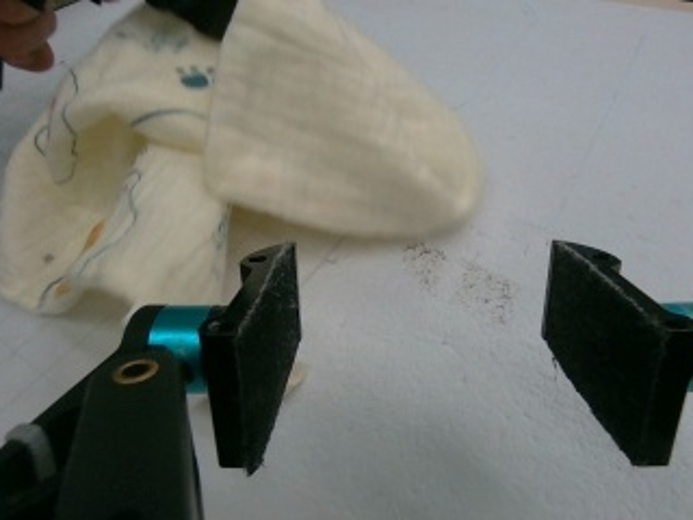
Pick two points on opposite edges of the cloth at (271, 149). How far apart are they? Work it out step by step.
Actual span ≈ 19.7 cm
Edges: (9, 164), (467, 138)
Span in pixels = √((467 - 9)² + (164 - 138)²) = 459 px
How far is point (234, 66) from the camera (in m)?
0.173
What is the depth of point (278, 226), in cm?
21.1
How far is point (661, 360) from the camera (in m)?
0.067
